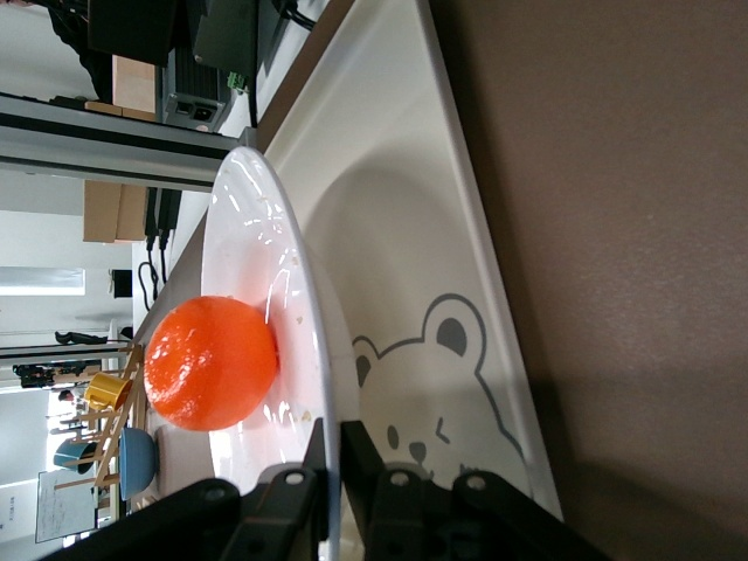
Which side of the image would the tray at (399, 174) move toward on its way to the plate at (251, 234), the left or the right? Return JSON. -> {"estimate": "left"}
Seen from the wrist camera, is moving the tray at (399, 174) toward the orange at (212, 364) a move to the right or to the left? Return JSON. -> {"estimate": "left"}
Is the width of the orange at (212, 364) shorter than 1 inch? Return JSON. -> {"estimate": false}
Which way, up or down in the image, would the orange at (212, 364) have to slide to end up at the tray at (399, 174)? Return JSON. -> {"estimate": "up"}
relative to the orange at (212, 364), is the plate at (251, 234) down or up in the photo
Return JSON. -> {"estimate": "up"}
